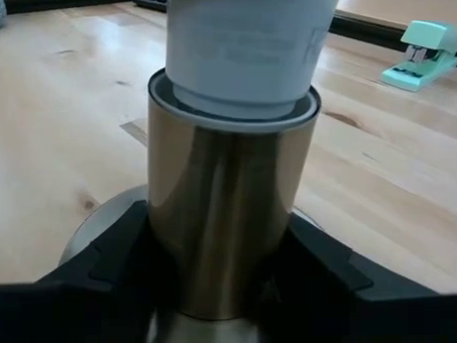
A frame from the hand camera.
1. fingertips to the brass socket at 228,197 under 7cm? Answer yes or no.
yes
